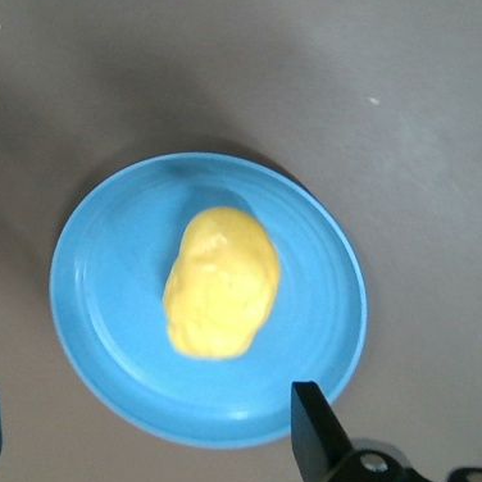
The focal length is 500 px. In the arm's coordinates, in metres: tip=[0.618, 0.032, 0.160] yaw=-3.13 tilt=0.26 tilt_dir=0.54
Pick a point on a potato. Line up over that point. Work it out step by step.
Potato: at (222, 281)
Where the gripper would land: (202, 273)
Offset right in the image ~ 0.011 m
Offset up in the image ~ -0.004 m
Image right, in the arm's axes = (cos(yaw), sin(yaw)) = (cos(-3.13), sin(-3.13)) = (-1.000, -0.012)
Image up, in the arm's axes = (-sin(yaw), cos(yaw)) = (0.012, -1.000)
Move = offset right * image right + offset up * image up = 0.011 * (-1.000, -0.012) + (-0.004) * (0.012, -1.000) = (-0.011, 0.004) m
Goal = tip + move = (0.618, 0.032) + (-0.011, 0.004) = (0.607, 0.036) m
Distance to move = sqrt((-0.011)**2 + 0.004**2) = 0.012 m
Lined up before the move (within 0.02 m)? 0.012 < 0.02, so yes
